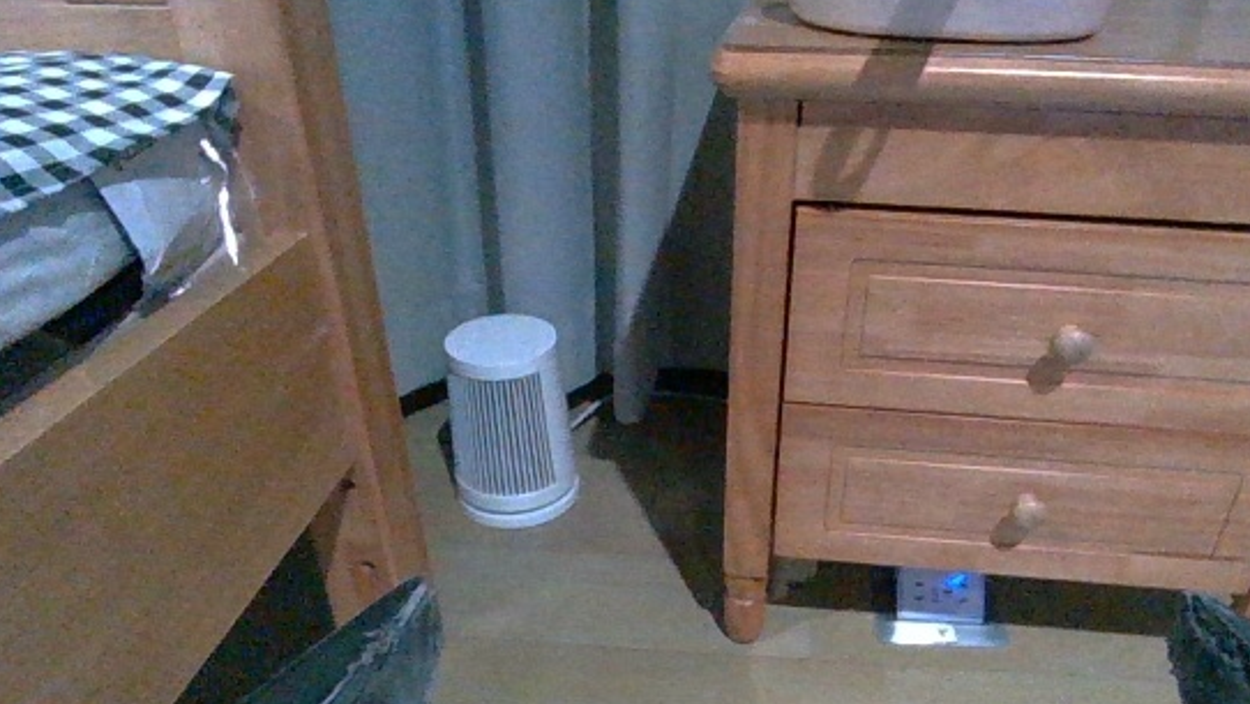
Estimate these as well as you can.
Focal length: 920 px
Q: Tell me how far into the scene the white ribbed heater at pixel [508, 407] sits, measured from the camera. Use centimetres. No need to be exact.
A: ~87 centimetres
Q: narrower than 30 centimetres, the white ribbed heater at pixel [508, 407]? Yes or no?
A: yes
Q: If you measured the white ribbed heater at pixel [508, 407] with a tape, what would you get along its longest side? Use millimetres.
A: ~210 millimetres
